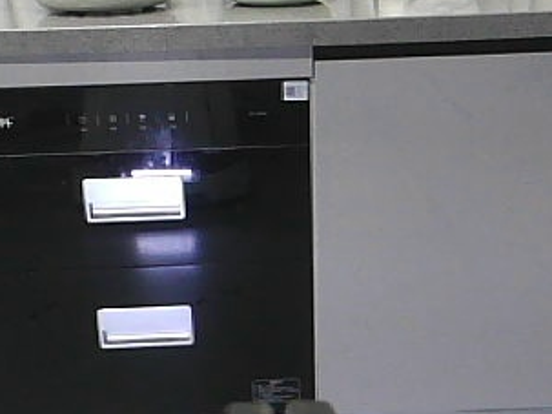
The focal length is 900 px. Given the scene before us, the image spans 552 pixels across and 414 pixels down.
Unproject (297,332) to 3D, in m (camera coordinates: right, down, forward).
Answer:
(0.039, 0.227, 1.610)

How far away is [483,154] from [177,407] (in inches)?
28.22

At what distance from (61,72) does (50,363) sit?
20.93 inches

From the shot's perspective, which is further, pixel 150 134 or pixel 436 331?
pixel 436 331

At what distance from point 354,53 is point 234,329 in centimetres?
52.9

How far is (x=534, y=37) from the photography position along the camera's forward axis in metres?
1.421

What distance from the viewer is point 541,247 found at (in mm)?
1554

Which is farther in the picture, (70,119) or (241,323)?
(241,323)

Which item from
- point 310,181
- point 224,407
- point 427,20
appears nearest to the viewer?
point 427,20

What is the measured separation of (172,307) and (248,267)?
15.5 cm

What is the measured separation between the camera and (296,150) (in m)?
1.490

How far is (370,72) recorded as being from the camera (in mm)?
1441

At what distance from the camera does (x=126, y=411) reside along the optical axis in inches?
65.35

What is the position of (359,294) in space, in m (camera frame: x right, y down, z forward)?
(0.147, 0.155, 1.582)

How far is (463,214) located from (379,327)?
0.254 m

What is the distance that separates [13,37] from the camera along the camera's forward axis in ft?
4.598

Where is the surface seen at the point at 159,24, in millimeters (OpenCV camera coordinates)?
(-181, -281, 1414)

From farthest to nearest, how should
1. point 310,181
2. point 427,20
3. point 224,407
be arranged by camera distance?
point 224,407, point 310,181, point 427,20

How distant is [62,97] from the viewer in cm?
144.9

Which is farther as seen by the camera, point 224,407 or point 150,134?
point 224,407

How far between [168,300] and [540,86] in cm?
71.7

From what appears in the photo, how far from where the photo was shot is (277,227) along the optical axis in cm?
153.6

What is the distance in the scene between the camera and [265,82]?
145.0 cm
